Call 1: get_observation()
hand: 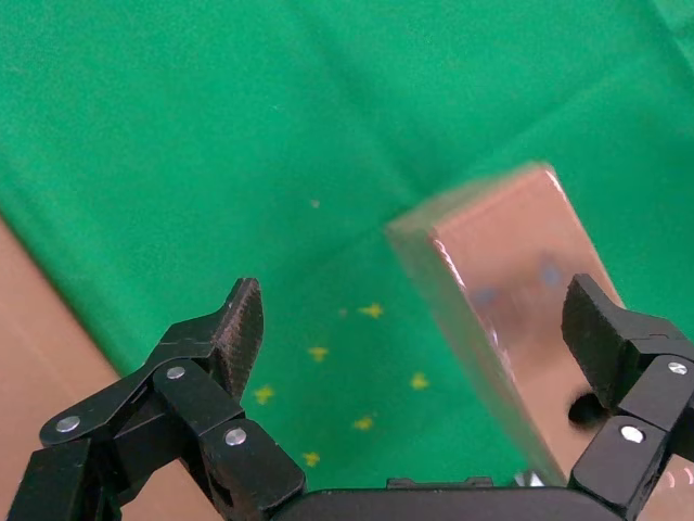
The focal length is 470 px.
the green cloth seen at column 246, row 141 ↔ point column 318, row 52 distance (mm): 91
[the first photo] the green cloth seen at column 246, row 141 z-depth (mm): 385
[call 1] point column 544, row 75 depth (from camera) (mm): 385
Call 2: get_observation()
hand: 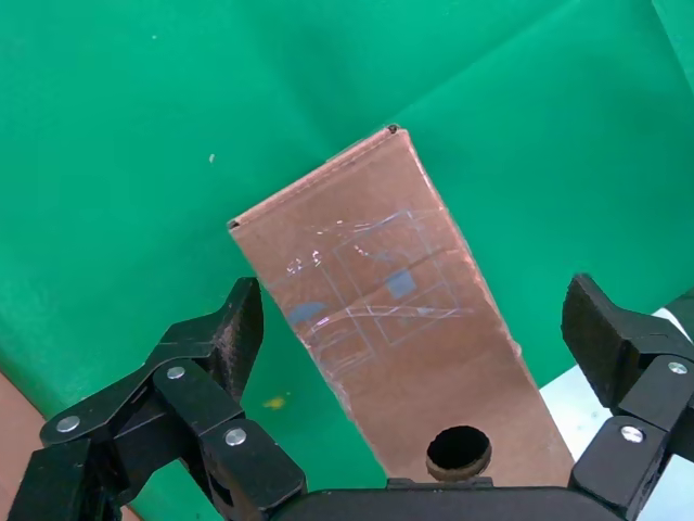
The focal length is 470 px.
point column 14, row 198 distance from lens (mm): 279
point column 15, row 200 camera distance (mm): 280
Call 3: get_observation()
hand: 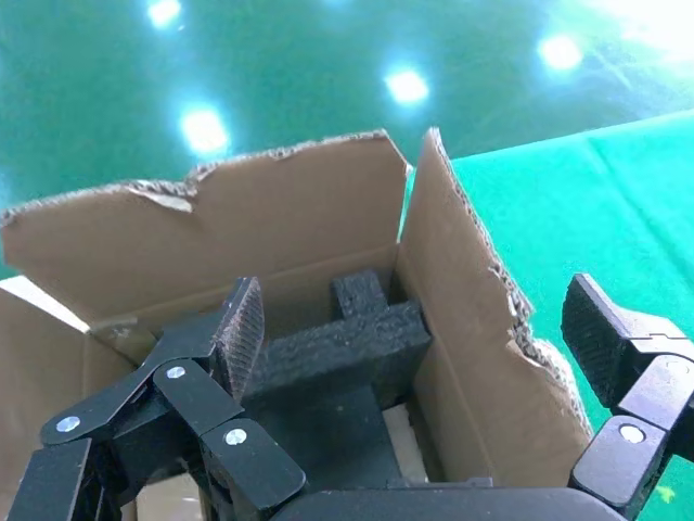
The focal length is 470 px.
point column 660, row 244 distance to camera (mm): 478
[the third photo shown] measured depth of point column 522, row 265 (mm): 465
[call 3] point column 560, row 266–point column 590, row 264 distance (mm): 34
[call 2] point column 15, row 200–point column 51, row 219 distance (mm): 20
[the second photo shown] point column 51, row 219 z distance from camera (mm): 285
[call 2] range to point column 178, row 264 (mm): 298
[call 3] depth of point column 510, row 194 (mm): 501
